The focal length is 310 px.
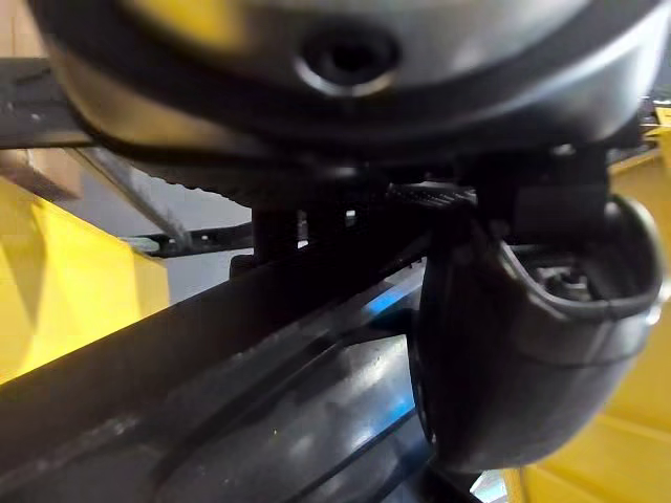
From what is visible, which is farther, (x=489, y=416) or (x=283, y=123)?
(x=489, y=416)

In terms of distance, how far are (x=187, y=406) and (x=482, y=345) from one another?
5.9 centimetres

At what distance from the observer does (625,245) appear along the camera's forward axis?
5.1cm

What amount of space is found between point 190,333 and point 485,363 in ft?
0.20

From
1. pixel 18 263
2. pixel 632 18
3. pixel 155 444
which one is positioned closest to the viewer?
pixel 632 18

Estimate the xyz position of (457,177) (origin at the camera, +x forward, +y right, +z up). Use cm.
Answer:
(6.5, 2.3, 1.9)

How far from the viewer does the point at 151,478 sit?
0.07 metres

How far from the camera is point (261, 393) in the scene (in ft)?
0.24

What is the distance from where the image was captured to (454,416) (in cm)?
7.4

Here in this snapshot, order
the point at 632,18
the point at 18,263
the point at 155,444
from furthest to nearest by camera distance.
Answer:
the point at 18,263
the point at 155,444
the point at 632,18

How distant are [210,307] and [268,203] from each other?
29 millimetres

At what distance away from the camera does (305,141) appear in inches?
1.91

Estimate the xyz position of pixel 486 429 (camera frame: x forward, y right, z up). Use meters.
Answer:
(0.068, 0.030, -0.035)

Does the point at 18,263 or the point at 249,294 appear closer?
the point at 249,294

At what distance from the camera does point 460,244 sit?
0.06 meters

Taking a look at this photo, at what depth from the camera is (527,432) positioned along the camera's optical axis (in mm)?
64

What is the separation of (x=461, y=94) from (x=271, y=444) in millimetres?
90

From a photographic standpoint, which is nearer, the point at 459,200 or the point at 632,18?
the point at 632,18

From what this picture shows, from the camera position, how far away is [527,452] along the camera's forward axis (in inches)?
2.70

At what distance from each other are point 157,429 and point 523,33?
0.283 ft

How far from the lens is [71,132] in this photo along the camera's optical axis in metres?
0.13

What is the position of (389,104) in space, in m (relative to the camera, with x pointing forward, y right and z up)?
(0.045, 0.006, 0.023)
